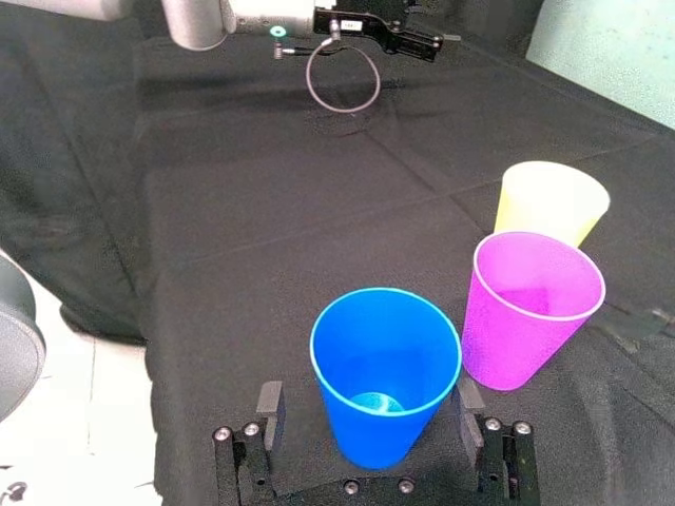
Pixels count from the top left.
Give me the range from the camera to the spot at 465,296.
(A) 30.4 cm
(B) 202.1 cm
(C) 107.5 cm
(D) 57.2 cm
A

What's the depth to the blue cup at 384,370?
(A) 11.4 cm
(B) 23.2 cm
B

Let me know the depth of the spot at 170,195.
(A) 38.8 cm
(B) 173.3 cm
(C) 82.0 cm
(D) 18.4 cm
A

